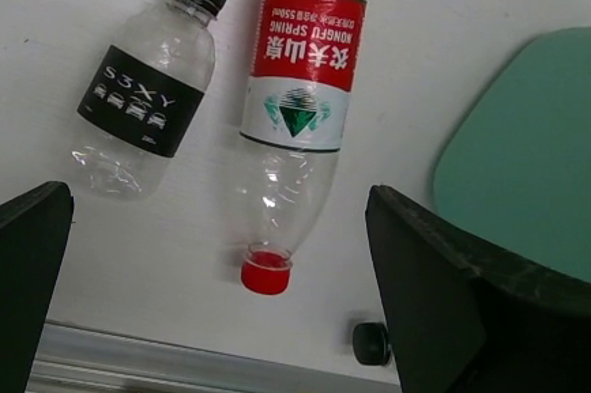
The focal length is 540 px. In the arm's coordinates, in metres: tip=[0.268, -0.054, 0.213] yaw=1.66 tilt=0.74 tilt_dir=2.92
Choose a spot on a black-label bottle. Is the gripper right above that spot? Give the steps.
Black-label bottle: at (147, 101)
Going straight down, the gripper lands at: (153, 119)
Offset right in the image: about -0.002 m
Offset up in the image: about 0.010 m
Image right, in the arm's axes = (cos(yaw), sin(yaw)) = (cos(1.66), sin(1.66)) = (-0.089, 0.996)
Image up, in the arm's axes = (-sin(yaw), cos(yaw)) = (-0.996, -0.089)
Move = offset right * image right + offset up * image up = -0.002 * (-0.089, 0.996) + 0.010 * (-0.996, -0.089) = (-0.010, -0.003) m
Target = tip + move = (0.268, -0.054) + (-0.010, -0.003) = (0.258, -0.057) m
Distance to move = sqrt((-0.010)^2 + (-0.003)^2) = 0.010 m
Lined up (within 0.02 m)? 0.010 < 0.02, so yes
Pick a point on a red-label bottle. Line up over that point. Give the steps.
Red-label bottle: at (300, 97)
Going straight down, the gripper lands at: (153, 119)
Offset right in the image: about 0.082 m
Offset up in the image: about 0.011 m
Image right, in the arm's axes = (cos(yaw), sin(yaw)) = (cos(1.66), sin(1.66)) = (-0.089, 0.996)
Image up, in the arm's axes = (-sin(yaw), cos(yaw)) = (-0.996, -0.089)
Move = offset right * image right + offset up * image up = 0.082 * (-0.089, 0.996) + 0.011 * (-0.996, -0.089) = (-0.018, 0.081) m
Target = tip + move = (0.268, -0.054) + (-0.018, 0.081) = (0.250, 0.027) m
Distance to move = sqrt((-0.018)^2 + 0.081^2) = 0.083 m
Already lined up (within 0.02 m)? 0.083 >= 0.02, so no
